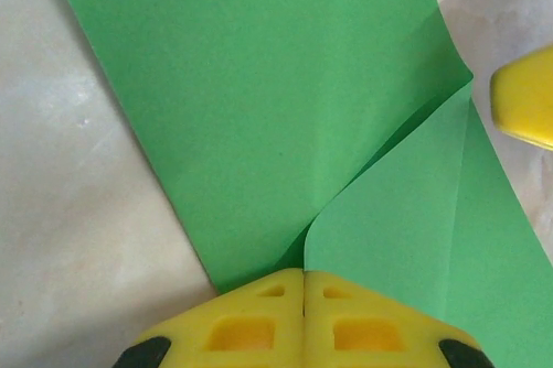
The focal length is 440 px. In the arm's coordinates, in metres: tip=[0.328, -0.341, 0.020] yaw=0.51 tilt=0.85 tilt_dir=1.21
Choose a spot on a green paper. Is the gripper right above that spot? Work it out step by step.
Green paper: at (432, 230)
Spot straight below the gripper: (294, 289)
Offset right in the picture ≈ 0.047 m
Offset up in the picture ≈ 0.008 m
Picture right, in the arm's axes = (cos(yaw), sin(yaw)) = (cos(0.51), sin(0.51)) = (0.873, 0.488)
Picture up, in the arm's axes = (-sin(yaw), cos(yaw)) = (-0.488, 0.873)
Move = offset right × picture right + offset up × picture up = 0.047 × (0.873, 0.488) + 0.008 × (-0.488, 0.873) = (0.037, 0.030) m
Target = tip + move = (0.328, -0.341) + (0.037, 0.030) = (0.365, -0.311) m
Distance to move = √(0.037² + 0.030²) = 0.048 m
Lined up (within 0.02 m)? 0.048 ≥ 0.02, so no
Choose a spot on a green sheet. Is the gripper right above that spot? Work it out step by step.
Green sheet: at (255, 3)
Spot straight below the gripper: (294, 289)
Offset right in the picture ≈ -0.013 m
Offset up in the picture ≈ 0.060 m
Picture right, in the arm's axes = (cos(yaw), sin(yaw)) = (cos(0.51), sin(0.51)) = (0.873, 0.488)
Picture up, in the arm's axes = (-sin(yaw), cos(yaw)) = (-0.488, 0.873)
Move = offset right × picture right + offset up × picture up = -0.013 × (0.873, 0.488) + 0.060 × (-0.488, 0.873) = (-0.041, 0.046) m
Target = tip + move = (0.328, -0.341) + (-0.041, 0.046) = (0.287, -0.295) m
Distance to move = √((-0.041)² + 0.046²) = 0.062 m
Lined up (within 0.02 m)? 0.062 ≥ 0.02, so no
